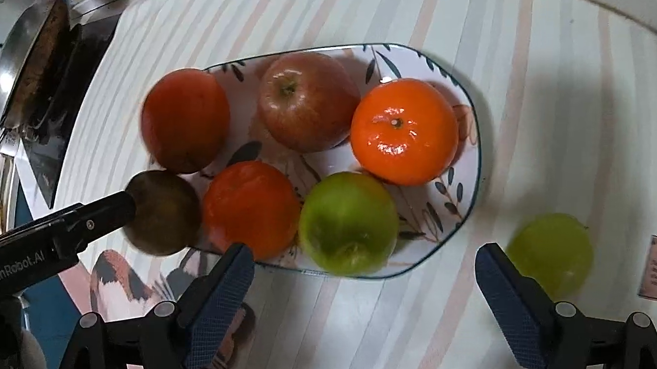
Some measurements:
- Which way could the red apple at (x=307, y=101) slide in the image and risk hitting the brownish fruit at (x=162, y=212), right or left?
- left
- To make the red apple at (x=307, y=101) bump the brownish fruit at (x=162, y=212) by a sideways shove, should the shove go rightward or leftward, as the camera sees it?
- leftward
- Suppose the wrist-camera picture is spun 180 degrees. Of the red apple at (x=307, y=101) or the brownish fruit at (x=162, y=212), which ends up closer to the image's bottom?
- the red apple
